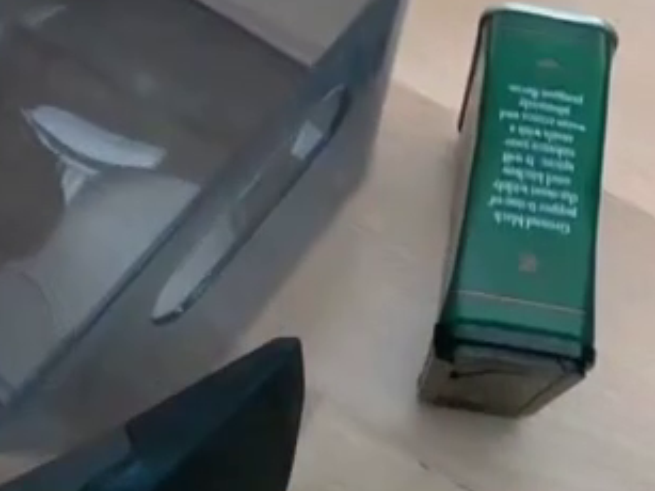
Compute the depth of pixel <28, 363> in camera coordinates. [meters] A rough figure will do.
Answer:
0.19
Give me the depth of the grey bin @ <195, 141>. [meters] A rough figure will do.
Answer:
0.21
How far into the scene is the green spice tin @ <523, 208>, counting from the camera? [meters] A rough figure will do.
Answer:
0.13
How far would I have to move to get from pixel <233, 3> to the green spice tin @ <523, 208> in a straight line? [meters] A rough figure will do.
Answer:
0.14
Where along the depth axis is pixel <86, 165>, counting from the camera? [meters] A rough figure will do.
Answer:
0.21
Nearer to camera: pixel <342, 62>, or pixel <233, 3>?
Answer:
pixel <342, 62>
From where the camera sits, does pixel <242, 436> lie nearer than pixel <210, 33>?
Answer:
yes
